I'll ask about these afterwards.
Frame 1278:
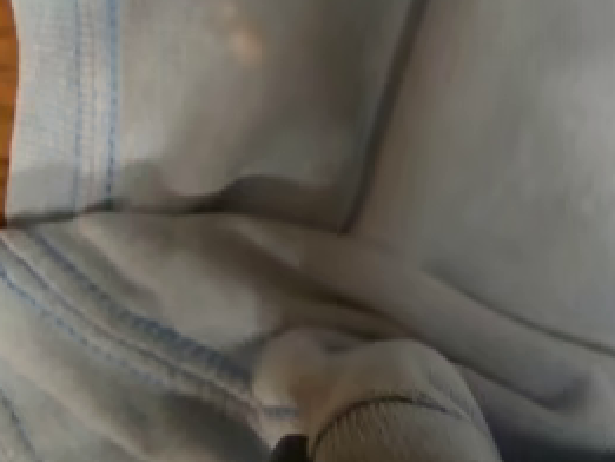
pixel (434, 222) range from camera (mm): 131
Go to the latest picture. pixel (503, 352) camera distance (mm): 134
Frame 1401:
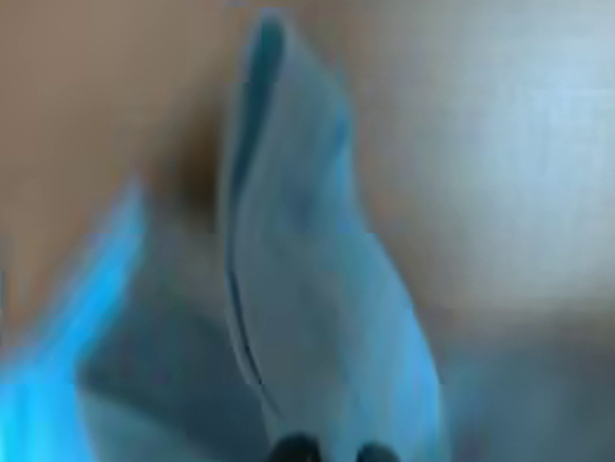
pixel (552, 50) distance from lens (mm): 202
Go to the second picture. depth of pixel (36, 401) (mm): 230
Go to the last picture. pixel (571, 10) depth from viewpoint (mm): 200
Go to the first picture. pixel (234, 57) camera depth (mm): 128
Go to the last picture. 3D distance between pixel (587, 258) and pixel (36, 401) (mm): 164
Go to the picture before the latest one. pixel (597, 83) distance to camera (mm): 120
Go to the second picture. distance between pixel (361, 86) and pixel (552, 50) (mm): 52
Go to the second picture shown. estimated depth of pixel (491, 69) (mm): 205
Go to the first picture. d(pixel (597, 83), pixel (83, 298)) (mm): 98
